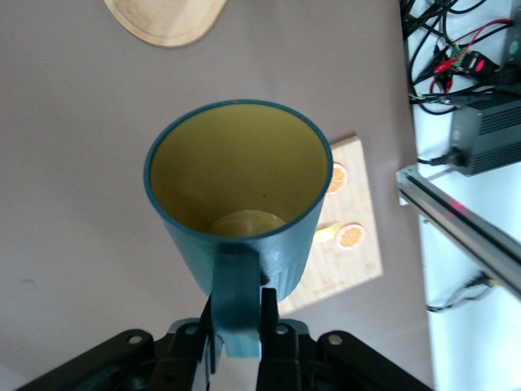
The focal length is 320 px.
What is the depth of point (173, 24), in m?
0.372
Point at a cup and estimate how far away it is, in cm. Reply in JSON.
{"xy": [238, 171], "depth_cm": 18.3}
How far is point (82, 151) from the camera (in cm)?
43.1
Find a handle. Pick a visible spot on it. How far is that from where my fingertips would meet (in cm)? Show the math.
Where the fingertips would meet: pixel (243, 318), depth ≈ 16.4 cm
Handle: pixel (236, 284), depth ≈ 11.6 cm
Forward = object depth − fingertip depth = 11.6 − 16.4 = -4.8 cm
Right of the fingertips ≈ 0.1 cm
Down from the fingertips ≈ -3.1 cm
Total distance = √(forward² + right² + down²) = √((-4.8)² + 0.1² + (-3.1)²) = 5.7 cm
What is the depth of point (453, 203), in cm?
48.6
